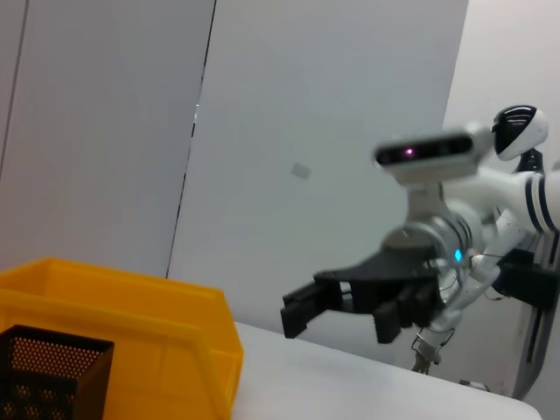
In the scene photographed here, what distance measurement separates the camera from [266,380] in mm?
663

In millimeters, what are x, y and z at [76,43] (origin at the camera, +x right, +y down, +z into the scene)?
(-220, -188, 598)

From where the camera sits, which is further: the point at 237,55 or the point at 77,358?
the point at 237,55

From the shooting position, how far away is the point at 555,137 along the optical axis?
94.41 inches

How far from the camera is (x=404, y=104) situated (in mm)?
838

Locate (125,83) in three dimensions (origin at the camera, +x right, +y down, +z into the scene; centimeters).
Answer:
(-19.4, -16.9, 70.2)

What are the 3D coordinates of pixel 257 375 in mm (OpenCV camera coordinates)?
(-21, 205, 671)

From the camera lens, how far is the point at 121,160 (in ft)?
2.384

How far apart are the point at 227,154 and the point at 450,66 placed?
37.9cm

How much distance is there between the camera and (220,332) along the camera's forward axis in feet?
1.795

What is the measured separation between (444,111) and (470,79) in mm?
1736

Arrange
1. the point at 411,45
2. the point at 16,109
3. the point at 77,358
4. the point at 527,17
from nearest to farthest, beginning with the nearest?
the point at 77,358, the point at 16,109, the point at 411,45, the point at 527,17

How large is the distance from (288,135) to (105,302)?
0.443 meters

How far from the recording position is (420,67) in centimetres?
83.2

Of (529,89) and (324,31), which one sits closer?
(324,31)

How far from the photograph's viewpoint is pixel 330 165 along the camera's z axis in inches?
34.03

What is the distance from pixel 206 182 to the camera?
0.909 metres

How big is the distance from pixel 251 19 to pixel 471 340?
2166mm

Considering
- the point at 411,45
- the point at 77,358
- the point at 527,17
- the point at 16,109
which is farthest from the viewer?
the point at 527,17

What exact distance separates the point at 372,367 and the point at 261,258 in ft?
0.820

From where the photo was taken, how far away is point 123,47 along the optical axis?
684mm

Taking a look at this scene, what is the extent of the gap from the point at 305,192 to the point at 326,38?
9.79 inches
